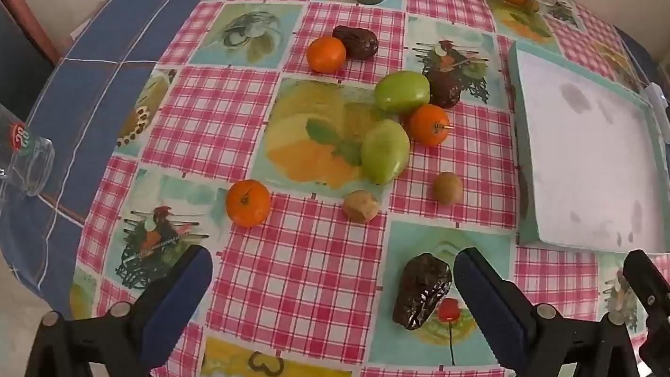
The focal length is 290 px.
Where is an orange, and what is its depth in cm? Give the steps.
Location: (326, 54)
Edge pixels: (306, 55), (346, 55)
Size in pixels = 346 - 306 = 40 px
Physical size ~ 3.9 cm
Distance = focal length * physical size / size in pixels = 290 * 3.9 / 40 = 28.3 cm
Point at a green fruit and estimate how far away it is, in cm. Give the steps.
Location: (384, 152)
Edge pixels: (363, 170), (405, 133)
Size in pixels = sqrt((405 - 363)**2 + (170 - 133)**2) = 56 px
Physical size ~ 4.4 cm
Distance = focal length * physical size / size in pixels = 290 * 4.4 / 56 = 22.8 cm
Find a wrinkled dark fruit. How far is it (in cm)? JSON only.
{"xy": [426, 276], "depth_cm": 18.1}
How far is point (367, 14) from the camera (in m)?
0.322
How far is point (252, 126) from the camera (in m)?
0.263
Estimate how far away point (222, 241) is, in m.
0.218
